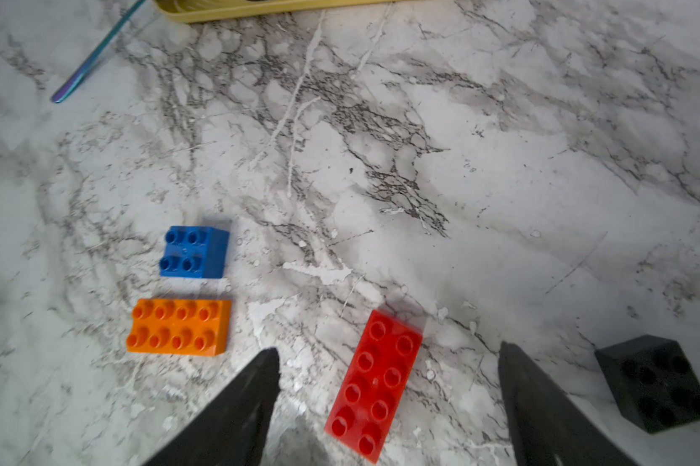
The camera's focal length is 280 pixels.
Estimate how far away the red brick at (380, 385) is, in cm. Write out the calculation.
Actual span ≈ 3.2 cm
Endpoints: (346, 373), (402, 394)
Span in pixels = √((402 - 346)² + (394 - 373)²) = 60 px
Depth = focal length · actual span / span in pixels = 280 · 3.2 / 60 = 14.9 cm
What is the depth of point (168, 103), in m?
0.245
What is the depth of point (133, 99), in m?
0.252
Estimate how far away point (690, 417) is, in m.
0.133
